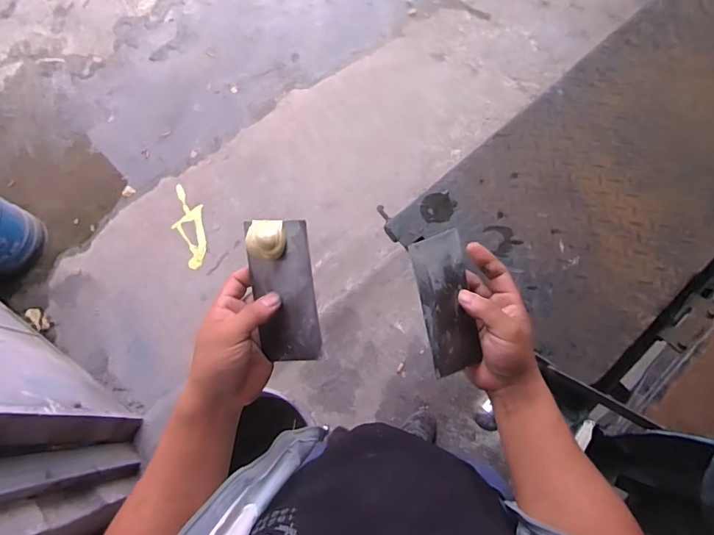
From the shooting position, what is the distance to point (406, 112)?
1.868 meters

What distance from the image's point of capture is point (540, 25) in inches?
78.15

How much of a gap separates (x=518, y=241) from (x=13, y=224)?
1812 millimetres

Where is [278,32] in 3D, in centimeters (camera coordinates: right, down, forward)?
(-38.0, -113.4, 217.1)

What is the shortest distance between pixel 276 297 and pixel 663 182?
86.6cm

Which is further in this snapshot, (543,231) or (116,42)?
(116,42)

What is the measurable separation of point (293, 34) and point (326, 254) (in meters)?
1.232

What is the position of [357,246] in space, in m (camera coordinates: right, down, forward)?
(0.002, -0.074, 1.589)

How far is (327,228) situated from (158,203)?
75.5 centimetres

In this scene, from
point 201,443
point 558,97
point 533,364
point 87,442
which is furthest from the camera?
point 87,442

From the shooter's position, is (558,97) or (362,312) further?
(362,312)

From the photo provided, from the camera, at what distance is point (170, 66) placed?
212.3 centimetres

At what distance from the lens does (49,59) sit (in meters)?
2.187

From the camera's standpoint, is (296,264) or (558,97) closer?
(296,264)

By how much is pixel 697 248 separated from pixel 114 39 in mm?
2550

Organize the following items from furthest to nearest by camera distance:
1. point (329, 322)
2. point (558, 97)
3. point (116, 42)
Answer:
point (116, 42)
point (329, 322)
point (558, 97)

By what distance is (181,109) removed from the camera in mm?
2039

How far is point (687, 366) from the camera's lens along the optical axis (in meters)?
0.797

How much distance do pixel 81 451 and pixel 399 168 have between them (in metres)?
1.342

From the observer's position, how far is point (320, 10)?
7.303ft

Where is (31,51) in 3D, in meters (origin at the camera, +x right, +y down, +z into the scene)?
(-1.601, -1.064, 2.212)

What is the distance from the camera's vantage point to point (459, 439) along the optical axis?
54.39 inches

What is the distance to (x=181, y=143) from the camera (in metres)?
1.982
